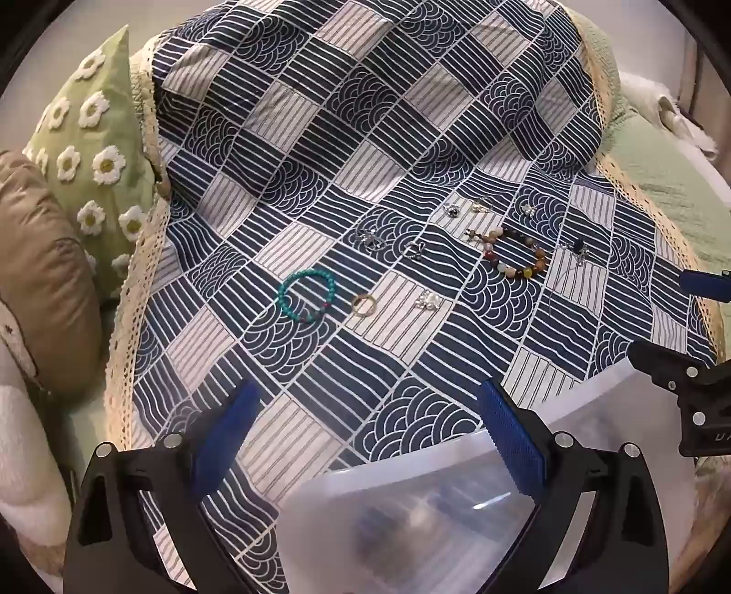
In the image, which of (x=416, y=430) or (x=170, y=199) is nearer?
(x=416, y=430)

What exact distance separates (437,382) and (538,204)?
0.886 ft

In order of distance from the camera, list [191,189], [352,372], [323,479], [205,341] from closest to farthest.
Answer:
[323,479] < [352,372] < [205,341] < [191,189]

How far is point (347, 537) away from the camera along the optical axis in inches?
5.78

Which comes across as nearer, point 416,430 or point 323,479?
point 323,479

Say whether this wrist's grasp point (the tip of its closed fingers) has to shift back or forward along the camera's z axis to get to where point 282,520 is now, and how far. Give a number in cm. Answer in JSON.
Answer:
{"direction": "back", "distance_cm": 2.0}

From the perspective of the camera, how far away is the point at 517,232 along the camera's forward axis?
28.1cm

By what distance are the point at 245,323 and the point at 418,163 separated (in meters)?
0.292

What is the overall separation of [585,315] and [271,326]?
30.9 centimetres

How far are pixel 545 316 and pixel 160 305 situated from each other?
0.419 m

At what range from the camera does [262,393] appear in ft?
0.717

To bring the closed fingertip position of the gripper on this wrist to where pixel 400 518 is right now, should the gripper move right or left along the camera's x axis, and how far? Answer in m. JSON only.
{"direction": "right", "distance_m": 0.026}

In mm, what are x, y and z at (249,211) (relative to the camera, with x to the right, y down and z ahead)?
(-159, -128, 353)

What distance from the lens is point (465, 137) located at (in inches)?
12.31

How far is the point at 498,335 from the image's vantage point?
0.726ft

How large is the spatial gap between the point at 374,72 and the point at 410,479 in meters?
0.392

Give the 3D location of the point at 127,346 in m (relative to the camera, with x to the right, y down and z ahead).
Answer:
(-0.269, 0.048, 0.232)

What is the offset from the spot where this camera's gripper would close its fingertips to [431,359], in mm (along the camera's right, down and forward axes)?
(54, 10, 88)

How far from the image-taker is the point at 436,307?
0.244 metres

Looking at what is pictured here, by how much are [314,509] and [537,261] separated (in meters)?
0.294

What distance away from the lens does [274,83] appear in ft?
0.827

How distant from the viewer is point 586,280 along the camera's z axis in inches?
9.20

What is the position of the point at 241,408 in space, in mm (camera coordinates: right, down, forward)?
(-45, 39, 92)

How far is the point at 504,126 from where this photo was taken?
0.979 feet

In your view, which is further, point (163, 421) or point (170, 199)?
point (170, 199)

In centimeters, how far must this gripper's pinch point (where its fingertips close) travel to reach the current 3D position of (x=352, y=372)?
9.4

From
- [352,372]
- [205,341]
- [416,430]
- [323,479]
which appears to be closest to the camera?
[323,479]
